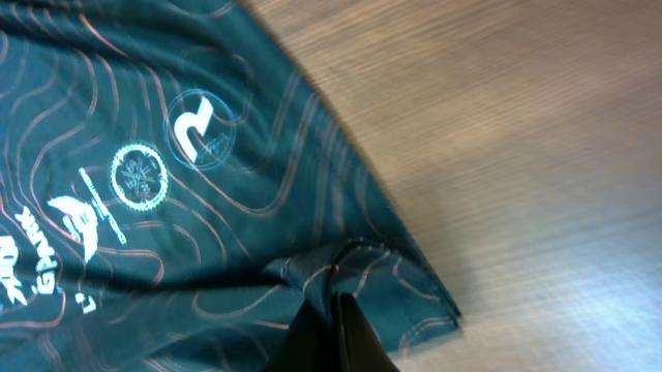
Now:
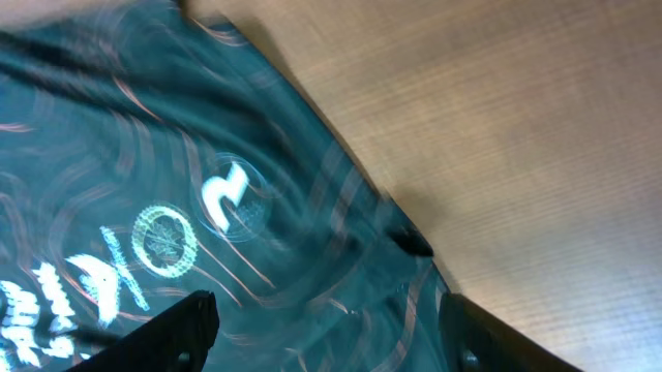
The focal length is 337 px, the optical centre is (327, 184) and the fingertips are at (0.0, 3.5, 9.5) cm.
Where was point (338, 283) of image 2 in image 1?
[306, 201]
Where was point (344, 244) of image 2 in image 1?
[306, 164]
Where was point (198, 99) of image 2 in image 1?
[162, 33]
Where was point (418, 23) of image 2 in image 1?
out of view
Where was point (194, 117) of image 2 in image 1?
[159, 52]
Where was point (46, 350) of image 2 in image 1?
[33, 288]
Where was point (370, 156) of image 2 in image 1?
[330, 85]
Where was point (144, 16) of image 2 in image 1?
out of view
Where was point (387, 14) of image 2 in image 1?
out of view
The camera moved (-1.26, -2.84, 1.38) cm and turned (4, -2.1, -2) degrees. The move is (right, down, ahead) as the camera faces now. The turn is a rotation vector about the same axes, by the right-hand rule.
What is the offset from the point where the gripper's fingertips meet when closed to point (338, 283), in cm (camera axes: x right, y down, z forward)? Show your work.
Same point in image 1: (306, 201)
Lens distortion: small
With the camera's turn undone = (306, 201) rotated by (-4, 2.1, 2) degrees = (317, 224)
Parallax in y = 224 - 283 = -59 px
Pixels from centre = 224 - 184 = 40 px
Depth = (focal length * move down - pixels from centre * move ahead) / parallax = (337 * (-2.84) - 40 * 1.38) / (-59) = (-957.08 - 55.2) / (-59) = -1012.28 / (-59) = 17.2 cm
Right of the camera = (x - centre x) * depth / focal length = (338 - 327) * 17.2 / 337 = 0.6 cm
Down from the camera = (y - centre y) * depth / focal length = (283 - 184) * 17.2 / 337 = 5.1 cm
From the fingertips = (right, down, depth) - fingertips = (0.6, 5.1, 17.2) - (0.0, 3.5, 9.5) = (0.6, 1.6, 7.7) cm
Between the fingers? no
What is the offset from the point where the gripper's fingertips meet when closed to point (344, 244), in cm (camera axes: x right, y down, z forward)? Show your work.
Same point in image 1: (306, 164)
Lens distortion: small
With the camera's turn undone = (306, 164) rotated by (-4, 2.1, 2) degrees = (319, 187)
Parallax in y = 187 - 244 = -57 px
Pixels from centre = 187 - 184 = 3 px
Depth = (focal length * move down - pixels from centre * move ahead) / parallax = (337 * (-2.84) - 3 * 1.38) / (-57) = (-957.08 - 4.14) / (-57) = -961.22 / (-57) = 16.9 cm
Right of the camera = (x - centre x) * depth / focal length = (344 - 327) * 16.9 / 337 = 0.9 cm
Down from the camera = (y - centre y) * depth / focal length = (244 - 184) * 16.9 / 337 = 3.0 cm
From the fingertips = (right, down, depth) - fingertips = (0.9, 3.0, 16.9) - (0.0, 3.5, 9.5) = (0.9, -0.5, 7.4) cm
Between the fingers? no
